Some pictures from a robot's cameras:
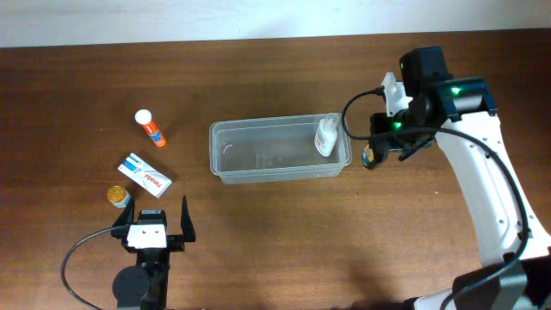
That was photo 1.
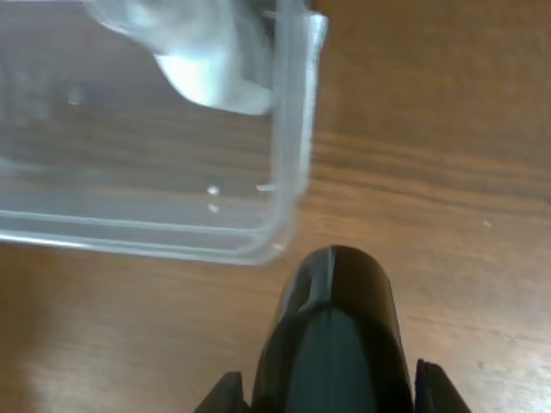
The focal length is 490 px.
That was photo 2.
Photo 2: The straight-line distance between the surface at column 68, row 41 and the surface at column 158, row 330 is 19.2cm.
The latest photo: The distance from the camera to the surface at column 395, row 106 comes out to 26.9cm.
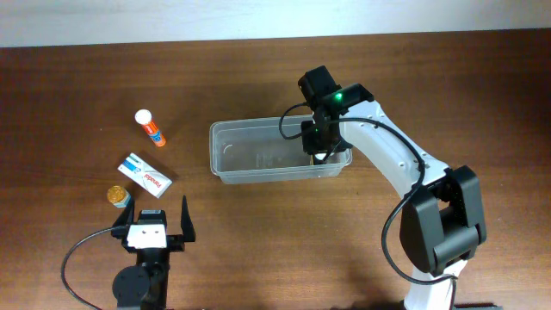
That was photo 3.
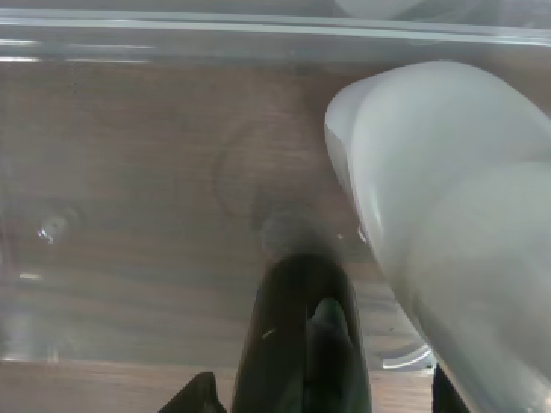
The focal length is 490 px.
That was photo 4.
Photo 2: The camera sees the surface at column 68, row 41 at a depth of 31.1cm.
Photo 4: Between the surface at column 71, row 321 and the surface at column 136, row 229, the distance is 4.7cm.
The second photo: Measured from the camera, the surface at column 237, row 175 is 29.9cm away.
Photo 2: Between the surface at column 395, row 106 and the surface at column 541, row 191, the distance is 9.1cm.
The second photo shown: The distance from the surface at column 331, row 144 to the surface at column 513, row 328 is 15.0cm.
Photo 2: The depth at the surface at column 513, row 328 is 27.3cm.
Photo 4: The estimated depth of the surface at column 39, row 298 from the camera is 18.8cm.
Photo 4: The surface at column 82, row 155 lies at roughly 17.2cm from the camera.
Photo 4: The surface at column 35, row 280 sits 18.6cm from the camera.
